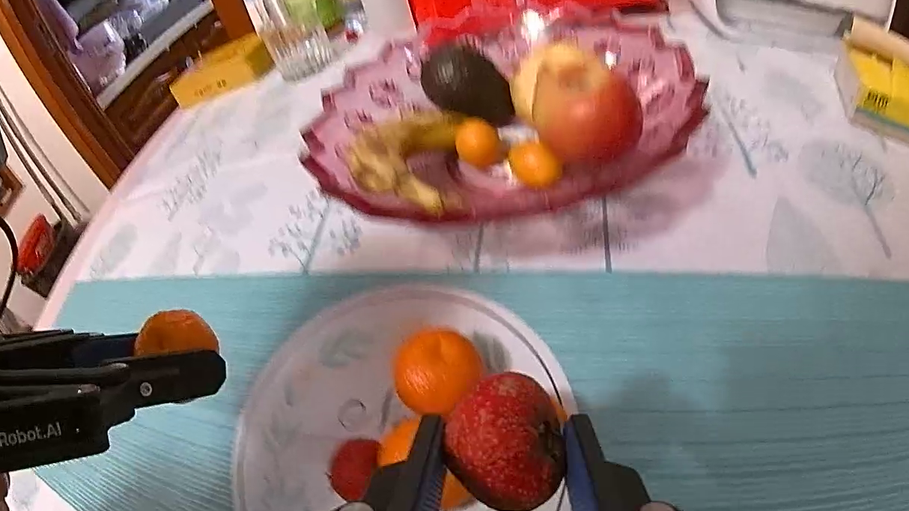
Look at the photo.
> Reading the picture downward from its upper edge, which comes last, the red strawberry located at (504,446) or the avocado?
The red strawberry
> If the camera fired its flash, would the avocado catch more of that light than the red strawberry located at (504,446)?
No
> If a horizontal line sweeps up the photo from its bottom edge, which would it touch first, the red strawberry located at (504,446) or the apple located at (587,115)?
The red strawberry
